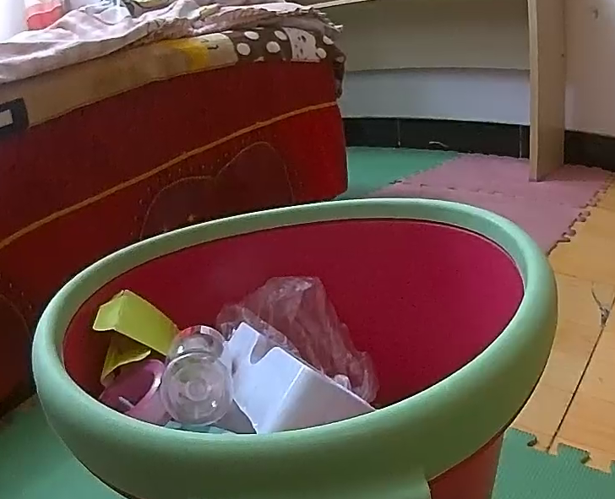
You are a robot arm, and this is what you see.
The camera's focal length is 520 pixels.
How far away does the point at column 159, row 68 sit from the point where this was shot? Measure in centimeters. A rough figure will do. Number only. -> 80
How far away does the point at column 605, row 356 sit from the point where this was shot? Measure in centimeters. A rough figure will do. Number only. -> 58
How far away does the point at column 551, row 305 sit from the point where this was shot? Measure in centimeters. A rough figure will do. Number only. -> 19
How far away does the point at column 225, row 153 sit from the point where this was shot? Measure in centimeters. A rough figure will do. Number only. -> 93
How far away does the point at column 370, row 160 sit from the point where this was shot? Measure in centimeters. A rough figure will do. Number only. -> 188
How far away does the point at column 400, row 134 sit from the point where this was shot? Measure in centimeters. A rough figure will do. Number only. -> 207
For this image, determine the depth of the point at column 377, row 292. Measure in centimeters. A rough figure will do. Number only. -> 36
